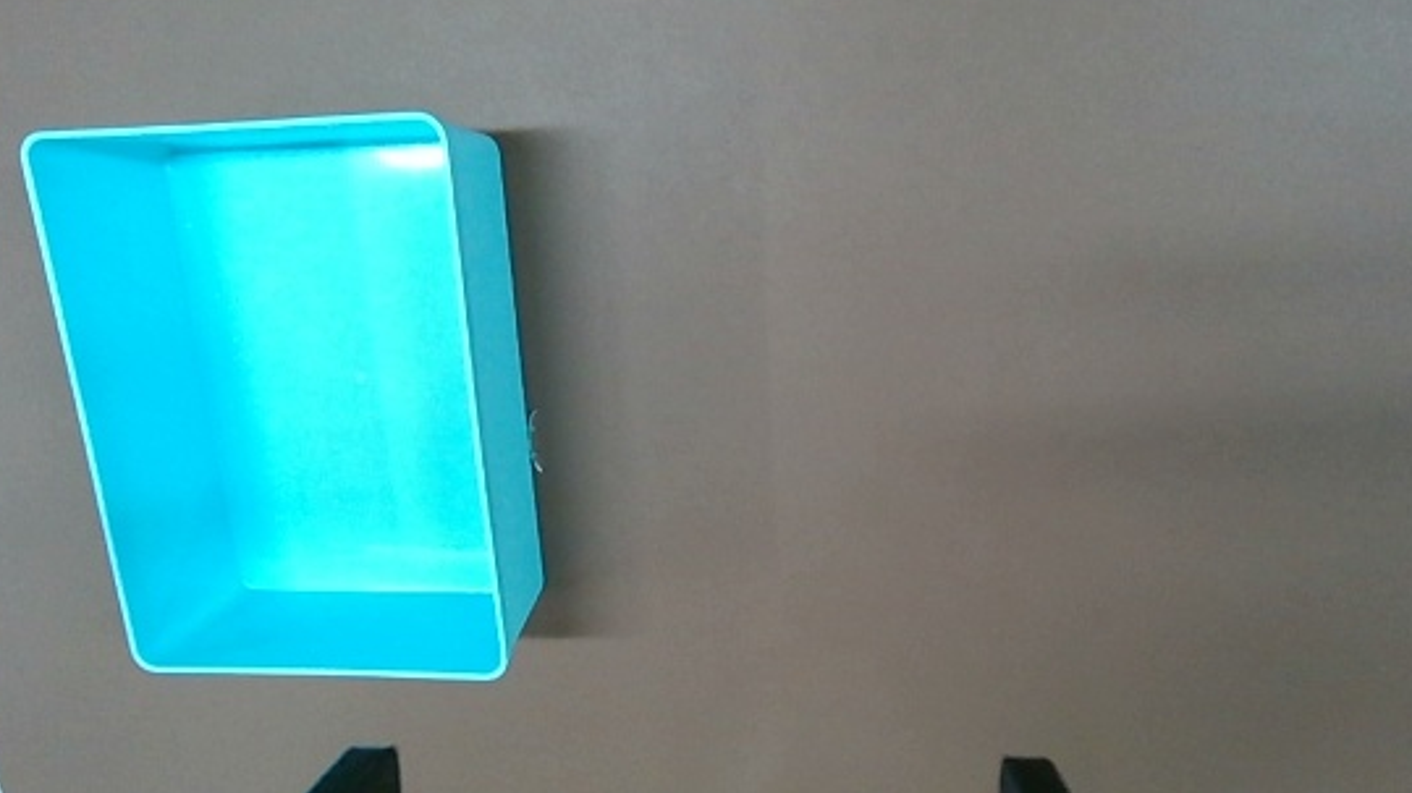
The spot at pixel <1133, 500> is 0.0 cm above the table.
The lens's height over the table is 61.8 cm.
